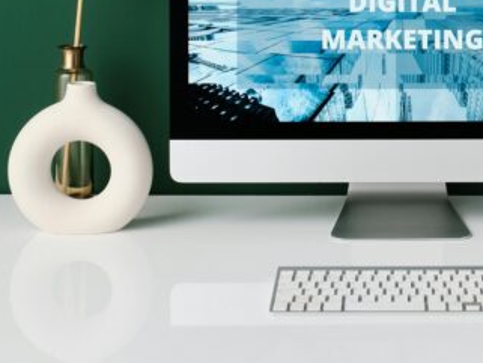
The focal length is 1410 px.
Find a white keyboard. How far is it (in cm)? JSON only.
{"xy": [391, 291], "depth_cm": 165.5}
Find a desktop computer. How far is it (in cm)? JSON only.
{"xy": [400, 30], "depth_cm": 192.4}
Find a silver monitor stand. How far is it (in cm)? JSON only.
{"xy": [399, 213], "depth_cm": 195.8}
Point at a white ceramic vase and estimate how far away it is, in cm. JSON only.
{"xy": [100, 134], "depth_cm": 193.7}
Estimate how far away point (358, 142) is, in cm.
191.3
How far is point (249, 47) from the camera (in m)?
1.923
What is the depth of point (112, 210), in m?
1.920
